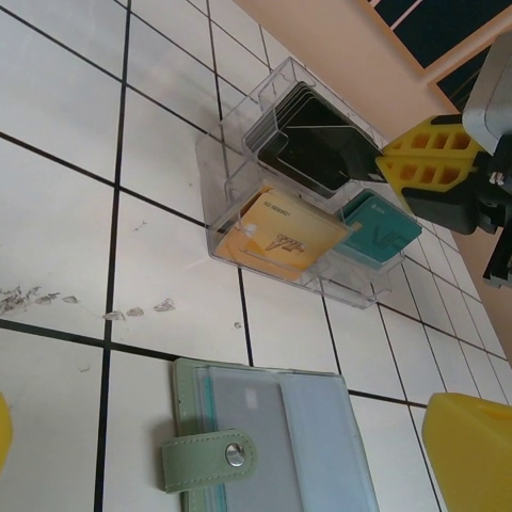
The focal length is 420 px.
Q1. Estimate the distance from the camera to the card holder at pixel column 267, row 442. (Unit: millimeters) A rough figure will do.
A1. 233 millimeters

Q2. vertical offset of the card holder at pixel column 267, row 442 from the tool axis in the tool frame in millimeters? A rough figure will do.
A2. Down: 122 millimeters

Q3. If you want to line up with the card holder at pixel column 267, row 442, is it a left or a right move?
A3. Right

